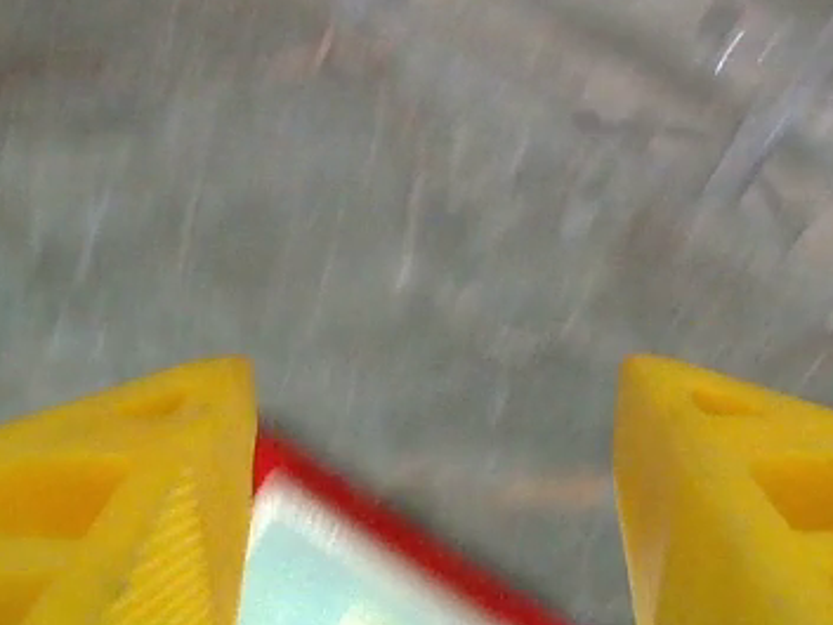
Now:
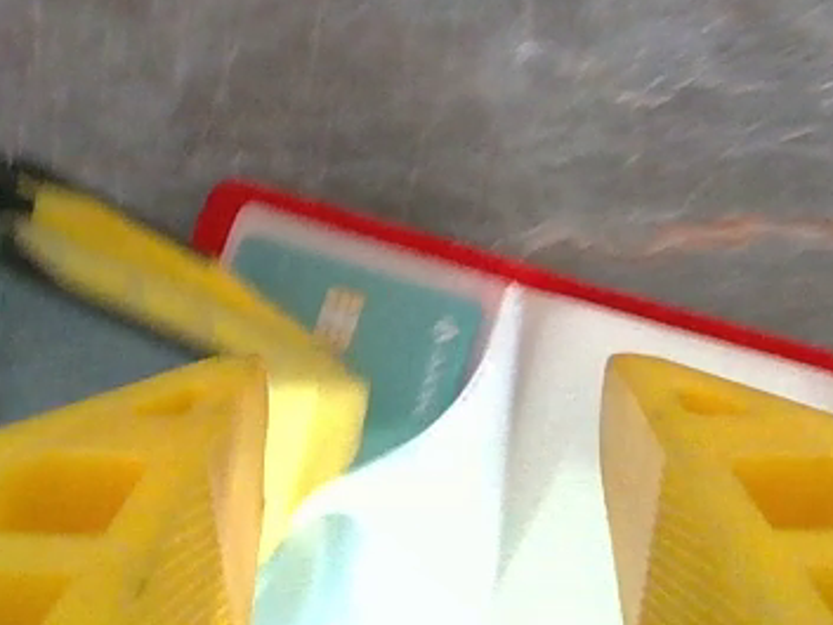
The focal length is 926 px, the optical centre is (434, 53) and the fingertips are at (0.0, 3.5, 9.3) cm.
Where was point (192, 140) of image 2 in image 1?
[52, 308]
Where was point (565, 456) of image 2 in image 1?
out of view
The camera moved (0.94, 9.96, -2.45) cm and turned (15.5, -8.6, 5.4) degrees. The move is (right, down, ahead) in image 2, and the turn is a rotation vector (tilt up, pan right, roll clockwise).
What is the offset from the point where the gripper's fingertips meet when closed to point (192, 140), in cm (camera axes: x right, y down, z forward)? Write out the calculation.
Same point in image 1: (52, 308)
Lens distortion: small
With the camera's turn undone = (52, 308) rotated by (-15.5, 8.6, -5.4) degrees = (210, 618)
Parallax in y = 618 - 140 = 478 px
Pixels from centre = 618 - 53 = 565 px
Depth = (focal length * move down - pixels from centre * move ahead) / parallax = (926 * 9.96 - 565 * (-2.45)) / 478 = (9222.96 - (-1384.25)) / 478 = 10607.21 / 478 = 22.2 cm
Right of the camera = (x - centre x) * depth / focal length = (192 - 434) * 22.2 / 926 = -5.8 cm
Down from the camera = (y - centre y) * depth / focal length = (140 - 53) * 22.2 / 926 = 2.1 cm
Offset = (right, down, depth) - fingertips = (-5.8, 2.1, 22.2) - (0.0, 3.5, 9.3) = (-5.8, -1.4, 12.9) cm
Is that point where the fingertips would close? no
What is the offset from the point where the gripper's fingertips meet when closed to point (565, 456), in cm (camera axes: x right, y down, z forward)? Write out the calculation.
Same point in image 1: out of view, so can't triangulate
Depth: about 16.2 cm
Right of the camera = (x - centre x) * depth / focal length = (565 - 434) * 16.2 / 926 = 2.3 cm
Down from the camera = (y - centre y) * depth / focal length = (456 - 53) * 16.2 / 926 = 7.1 cm
Offset = (right, down, depth) - fingertips = (2.3, 7.1, 16.2) - (0.0, 3.5, 9.3) = (2.3, 3.6, 6.9) cm
Is that point where the fingertips would close? no
